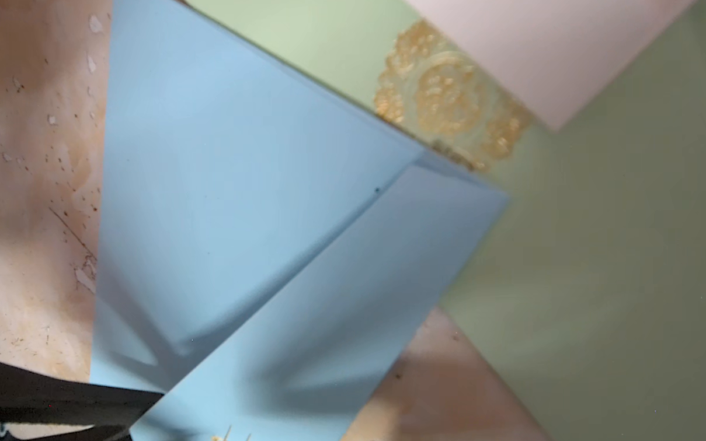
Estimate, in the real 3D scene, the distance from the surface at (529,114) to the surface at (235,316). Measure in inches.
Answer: Around 3.6 in.
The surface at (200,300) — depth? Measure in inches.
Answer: Close to 4.8 in.
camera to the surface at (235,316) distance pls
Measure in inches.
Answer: 4.6 in.
